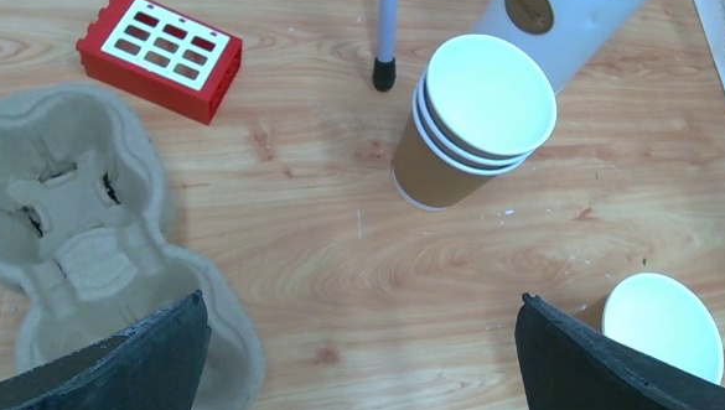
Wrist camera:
**What's the z-distance of the spot at pixel (x=610, y=174) from the camera (inches)? Number only.**
19.6

**Less than 3 in between the lens and the spot at pixel (x=171, y=323)?**
No.

**Range to the spot at pixel (x=82, y=399) (inches)? Number only.**
3.1

**Could you work out the distance between the spot at pixel (x=171, y=323) and the spot at pixel (x=82, y=399) (inches)? Number only.**
1.5

**If you measured straight from the spot at pixel (x=513, y=235) to the spot at pixel (x=550, y=297) with a ruler, what would you get (inches)? Number only.**
2.3

**Calculate the distance from the spot at pixel (x=610, y=174) to the spot at pixel (x=539, y=43). [inches] Number only.**
5.6

